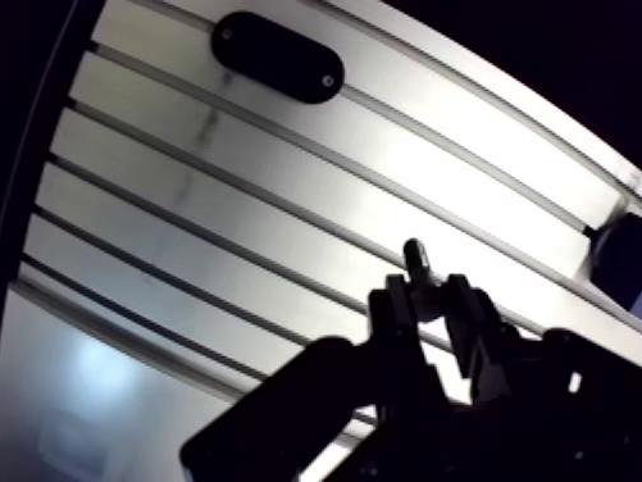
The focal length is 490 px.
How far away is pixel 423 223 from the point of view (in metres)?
0.383

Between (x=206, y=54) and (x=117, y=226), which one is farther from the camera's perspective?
(x=117, y=226)

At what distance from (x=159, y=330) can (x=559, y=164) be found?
14.55 inches

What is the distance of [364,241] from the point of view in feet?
1.288

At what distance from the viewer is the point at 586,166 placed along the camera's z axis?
1.224 ft

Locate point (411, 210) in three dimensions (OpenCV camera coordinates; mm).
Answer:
(71, -24, 380)

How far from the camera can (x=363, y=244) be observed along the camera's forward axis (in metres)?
0.394

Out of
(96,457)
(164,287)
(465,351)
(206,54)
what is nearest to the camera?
(465,351)

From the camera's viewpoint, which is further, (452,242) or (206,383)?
(206,383)

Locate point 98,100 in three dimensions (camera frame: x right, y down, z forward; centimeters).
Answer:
(-17.9, -11.2, 35.5)

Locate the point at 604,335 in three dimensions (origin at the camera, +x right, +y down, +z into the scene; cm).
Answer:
(27.4, 9.1, 41.4)

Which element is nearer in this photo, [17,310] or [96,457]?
[17,310]

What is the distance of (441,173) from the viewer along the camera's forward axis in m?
0.371

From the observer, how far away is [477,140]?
1.194 feet

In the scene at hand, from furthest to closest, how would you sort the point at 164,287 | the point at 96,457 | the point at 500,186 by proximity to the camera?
1. the point at 96,457
2. the point at 164,287
3. the point at 500,186

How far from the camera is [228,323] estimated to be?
409mm

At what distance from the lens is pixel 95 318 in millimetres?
409

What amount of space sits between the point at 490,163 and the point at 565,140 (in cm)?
7.1

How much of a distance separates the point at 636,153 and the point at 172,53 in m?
0.398

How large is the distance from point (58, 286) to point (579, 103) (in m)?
0.480

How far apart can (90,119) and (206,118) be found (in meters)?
0.101

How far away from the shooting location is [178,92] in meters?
0.354

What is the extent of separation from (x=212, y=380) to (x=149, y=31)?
0.301 m
